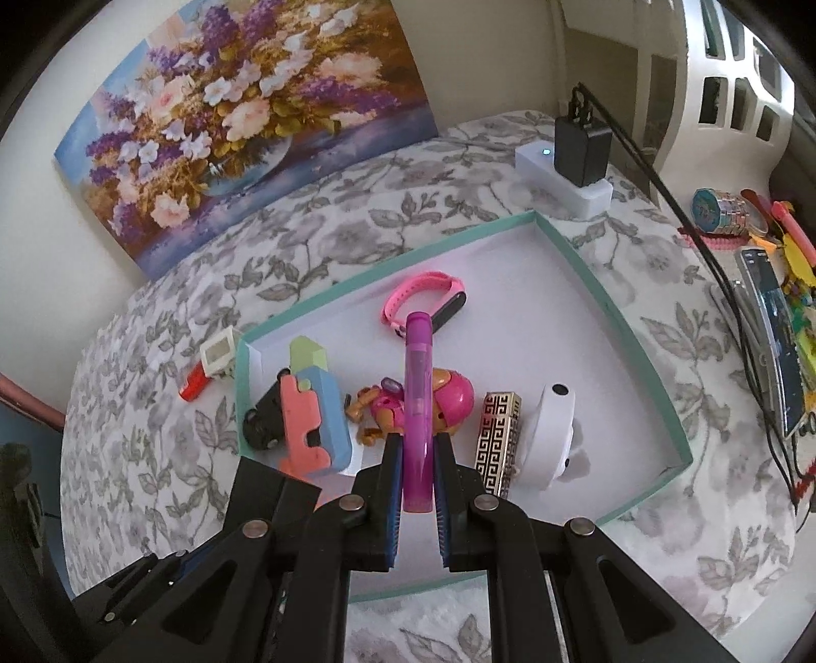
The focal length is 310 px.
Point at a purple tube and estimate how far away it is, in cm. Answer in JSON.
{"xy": [417, 452], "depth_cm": 10.9}
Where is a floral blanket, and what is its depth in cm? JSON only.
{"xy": [307, 240], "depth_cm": 33.7}
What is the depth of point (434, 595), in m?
0.163
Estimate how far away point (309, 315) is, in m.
0.266
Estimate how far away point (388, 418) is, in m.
0.184
